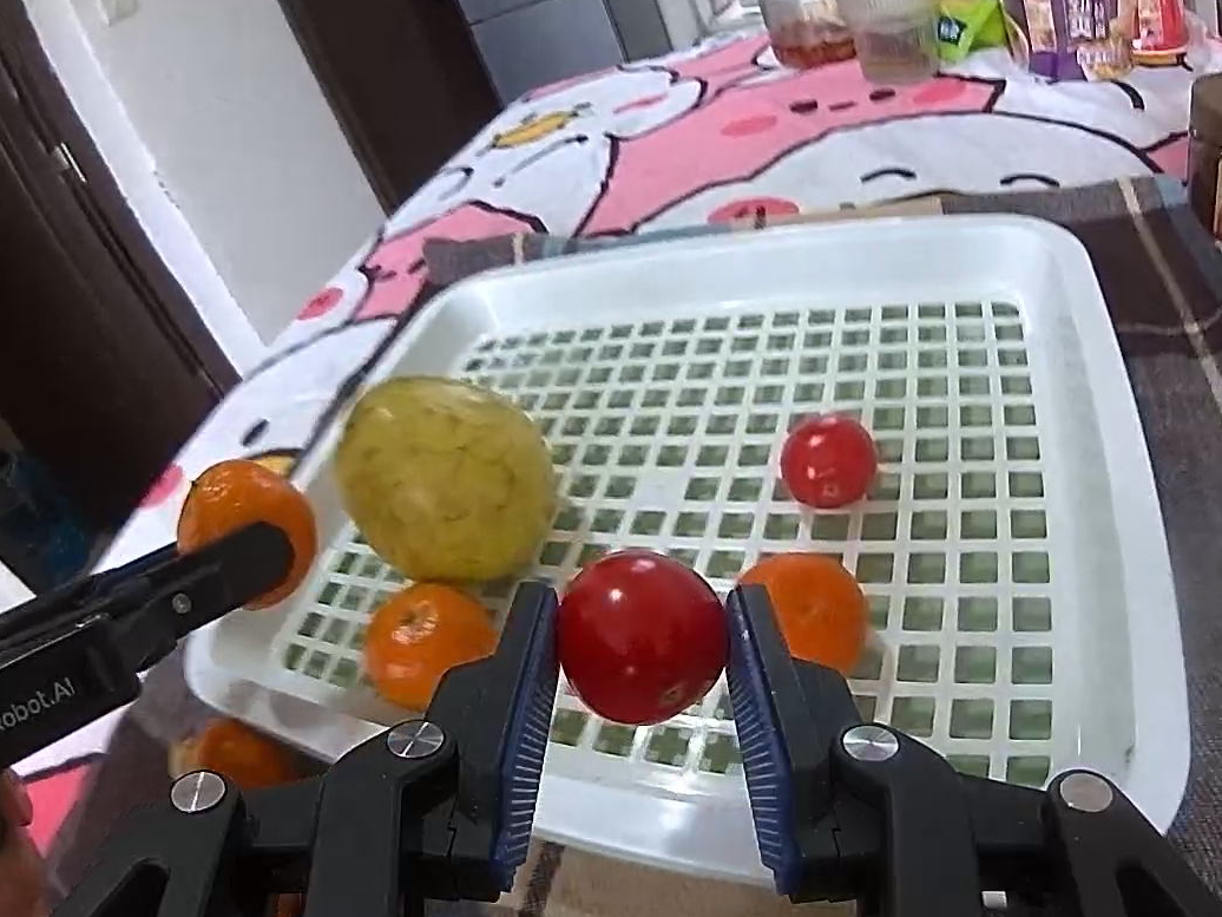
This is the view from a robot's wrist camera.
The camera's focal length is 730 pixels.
A grasp on the red tomato @ column 642, row 628 requires a jaw opening of about three centimetres.
The red tomato @ column 642, row 628 is at a depth of eleven centimetres.
Measured from the camera, the tray @ column 1009, row 558 is nineteen centimetres away.
